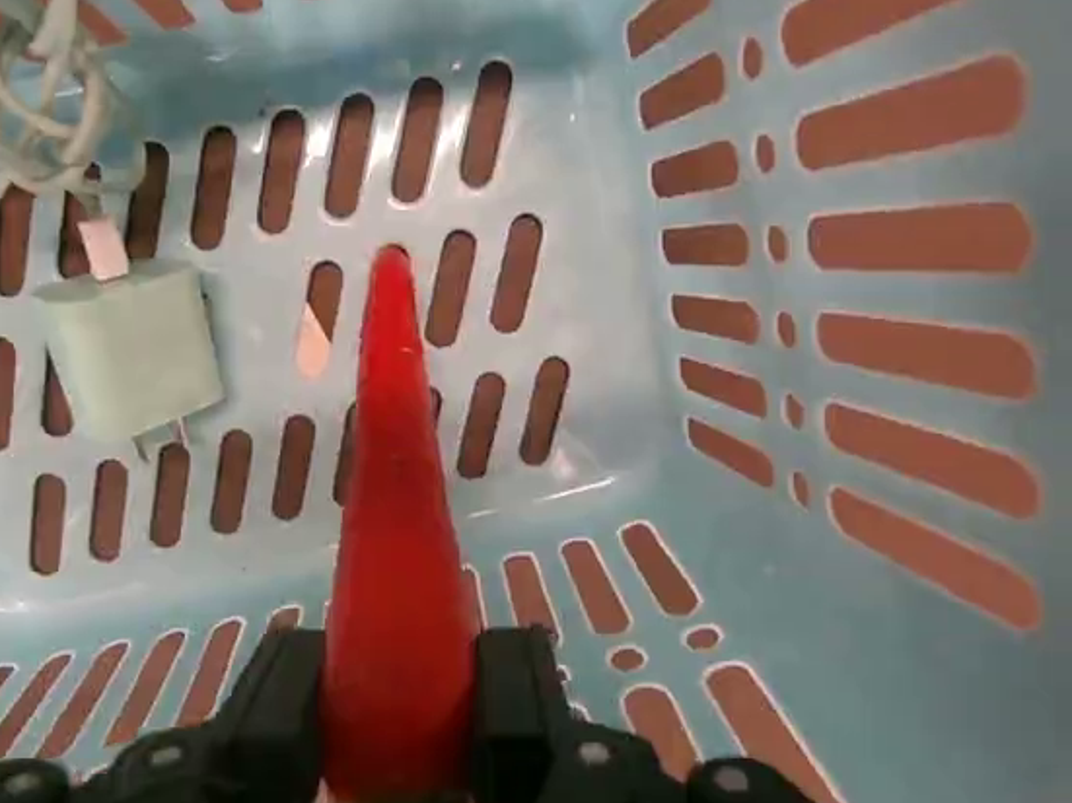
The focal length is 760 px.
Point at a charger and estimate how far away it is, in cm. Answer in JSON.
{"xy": [135, 354], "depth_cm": 21.7}
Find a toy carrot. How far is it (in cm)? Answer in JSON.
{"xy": [395, 533], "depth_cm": 14.1}
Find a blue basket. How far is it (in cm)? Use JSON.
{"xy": [839, 436], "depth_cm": 16.1}
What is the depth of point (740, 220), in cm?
18.0
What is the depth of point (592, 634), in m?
0.200
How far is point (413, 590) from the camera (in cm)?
13.0
